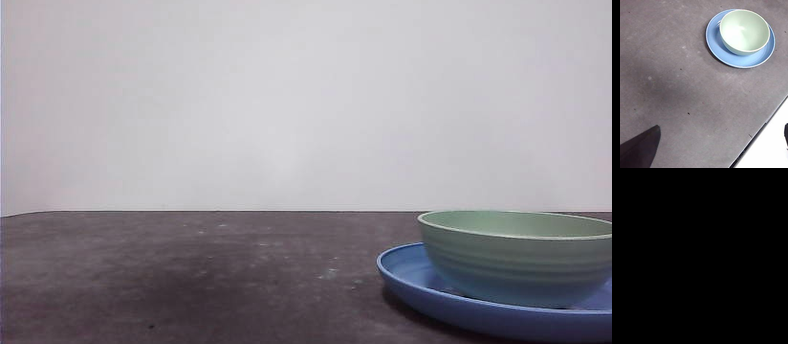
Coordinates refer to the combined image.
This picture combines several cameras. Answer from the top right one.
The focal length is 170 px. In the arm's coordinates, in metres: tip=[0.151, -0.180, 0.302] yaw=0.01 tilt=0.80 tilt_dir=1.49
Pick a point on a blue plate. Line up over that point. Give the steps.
Blue plate: at (713, 40)
Spot straight below the gripper: (713, 155)
Error right in the picture: about -0.007 m
Error up in the picture: about 0.302 m
Picture right, in the arm's axes = (cos(yaw), sin(yaw)) = (cos(0.01), sin(0.01)) = (1.000, 0.010)
Picture up, in the arm's axes = (-sin(yaw), cos(yaw)) = (-0.010, 1.000)
Move = error right * picture right + error up * picture up = -0.007 * (1.000, 0.010) + 0.302 * (-0.010, 1.000) = (-0.010, 0.302) m
Target = tip + move = (0.151, -0.180) + (-0.010, 0.302) = (0.141, 0.122) m
Length of the move = sqrt((-0.010)^2 + 0.302^2) = 0.302 m
Lined up before moving (within 0.02 m)? 0.302 >= 0.02, so no
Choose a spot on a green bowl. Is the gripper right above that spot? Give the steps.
Green bowl: at (744, 31)
Spot straight below the gripper: (713, 155)
Error right in the picture: about 0.086 m
Error up in the picture: about 0.343 m
Picture right, in the arm's axes = (cos(yaw), sin(yaw)) = (cos(0.01), sin(0.01)) = (1.000, 0.010)
Picture up, in the arm's axes = (-sin(yaw), cos(yaw)) = (-0.010, 1.000)
Move = error right * picture right + error up * picture up = 0.086 * (1.000, 0.010) + 0.343 * (-0.010, 1.000) = (0.083, 0.344) m
Target = tip + move = (0.151, -0.180) + (0.083, 0.344) = (0.234, 0.164) m
Length of the move = sqrt(0.083^2 + 0.344^2) = 0.354 m
Lined up (within 0.02 m)? 0.354 >= 0.02, so no
